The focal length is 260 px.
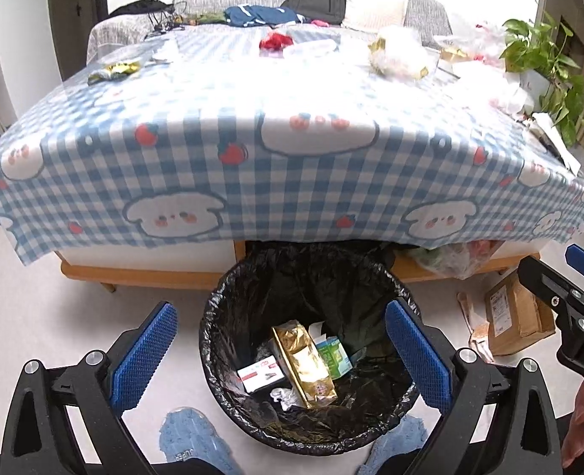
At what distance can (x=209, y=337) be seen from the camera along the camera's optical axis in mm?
277

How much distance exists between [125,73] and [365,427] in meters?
0.570

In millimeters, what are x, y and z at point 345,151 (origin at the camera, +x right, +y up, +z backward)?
(49, 78, -225)

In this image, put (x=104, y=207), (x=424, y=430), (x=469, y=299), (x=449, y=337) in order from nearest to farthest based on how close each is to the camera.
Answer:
(x=104, y=207) < (x=424, y=430) < (x=449, y=337) < (x=469, y=299)

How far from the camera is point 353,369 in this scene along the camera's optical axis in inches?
16.13

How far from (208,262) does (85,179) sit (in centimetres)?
24.5

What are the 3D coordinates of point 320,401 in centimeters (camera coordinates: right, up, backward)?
(5.2, -28.3, -38.7)

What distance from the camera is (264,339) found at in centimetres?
46.1

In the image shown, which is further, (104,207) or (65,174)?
(104,207)

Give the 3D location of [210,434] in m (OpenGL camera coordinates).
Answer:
(-0.147, -0.369, -0.365)

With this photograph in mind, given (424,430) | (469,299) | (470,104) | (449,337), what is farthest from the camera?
(469,299)

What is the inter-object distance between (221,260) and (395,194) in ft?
0.917

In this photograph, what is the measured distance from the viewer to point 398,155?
0.230 meters

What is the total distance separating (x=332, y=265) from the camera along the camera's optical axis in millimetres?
386

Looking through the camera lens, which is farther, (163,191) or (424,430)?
(424,430)

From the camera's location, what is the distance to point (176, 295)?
1.864ft

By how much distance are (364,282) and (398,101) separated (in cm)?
25.7

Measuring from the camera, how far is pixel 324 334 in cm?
48.2

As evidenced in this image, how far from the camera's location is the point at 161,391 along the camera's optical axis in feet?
1.403

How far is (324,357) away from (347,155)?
1.212 feet

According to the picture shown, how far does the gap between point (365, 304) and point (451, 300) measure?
1.348 feet

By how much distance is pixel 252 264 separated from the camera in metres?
0.340

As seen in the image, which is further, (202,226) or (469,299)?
(469,299)
